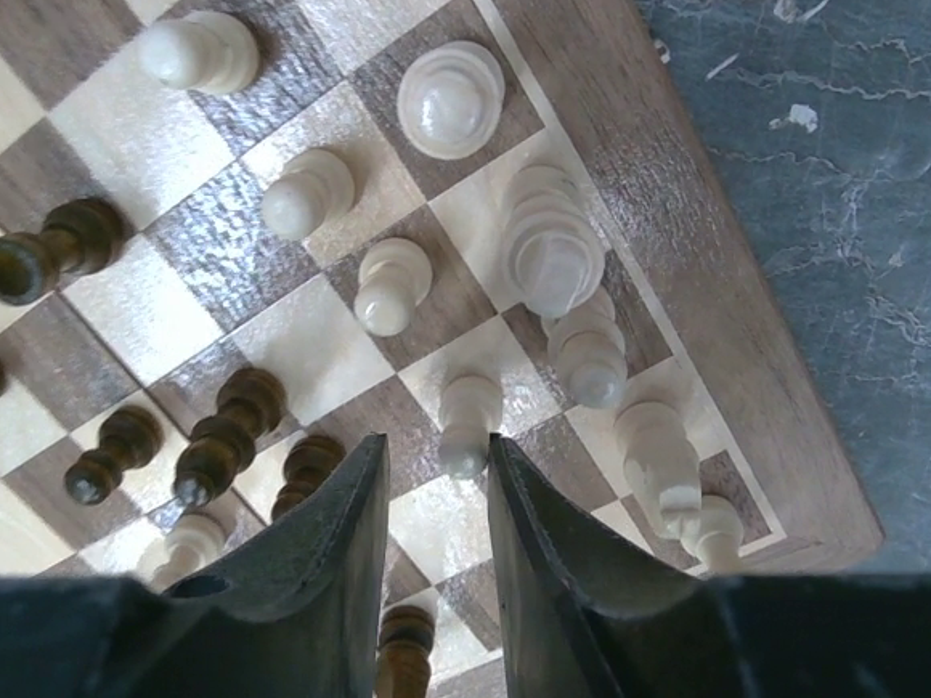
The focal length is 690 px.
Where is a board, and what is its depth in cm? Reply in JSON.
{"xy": [21, 119], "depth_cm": 15.1}
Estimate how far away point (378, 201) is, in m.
0.15
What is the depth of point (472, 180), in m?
0.15
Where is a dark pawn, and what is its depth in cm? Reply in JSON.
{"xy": [130, 432], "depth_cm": 17.4}
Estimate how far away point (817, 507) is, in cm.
18.1
